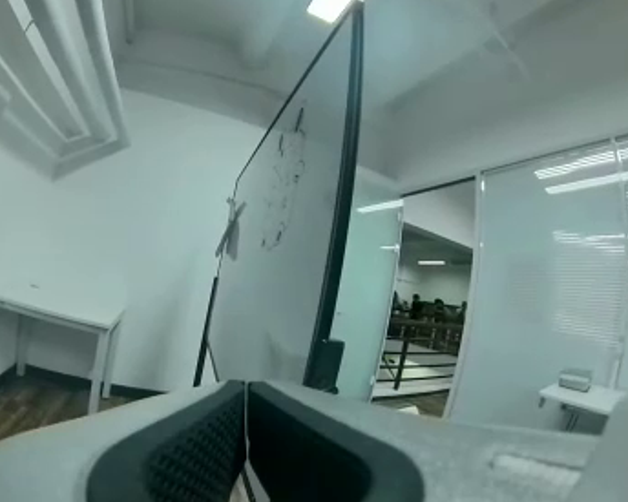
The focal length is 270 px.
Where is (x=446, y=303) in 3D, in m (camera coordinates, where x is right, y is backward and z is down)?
(2.056, -4.216, 0.800)

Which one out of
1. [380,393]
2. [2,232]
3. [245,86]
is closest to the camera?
[2,232]

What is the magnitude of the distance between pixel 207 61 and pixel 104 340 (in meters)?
2.65

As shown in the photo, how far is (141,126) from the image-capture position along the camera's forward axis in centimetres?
189.8

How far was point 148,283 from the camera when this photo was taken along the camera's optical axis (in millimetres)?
1897

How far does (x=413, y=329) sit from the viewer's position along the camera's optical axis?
3.87 metres

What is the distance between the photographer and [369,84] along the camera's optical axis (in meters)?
3.02

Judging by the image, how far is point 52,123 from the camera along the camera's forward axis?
4.163ft

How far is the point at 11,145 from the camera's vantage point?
2.988ft

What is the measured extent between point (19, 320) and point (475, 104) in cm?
451.8

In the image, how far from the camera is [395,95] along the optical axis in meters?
3.18

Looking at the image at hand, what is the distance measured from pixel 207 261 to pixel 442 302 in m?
3.55

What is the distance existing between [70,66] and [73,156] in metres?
1.04

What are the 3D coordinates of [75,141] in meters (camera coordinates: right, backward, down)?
(-1.881, -1.613, -0.924)

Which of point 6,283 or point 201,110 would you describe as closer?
point 6,283

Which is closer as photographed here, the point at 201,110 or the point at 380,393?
the point at 201,110

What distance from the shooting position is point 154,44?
2.00m

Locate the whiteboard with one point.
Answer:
[289,225]
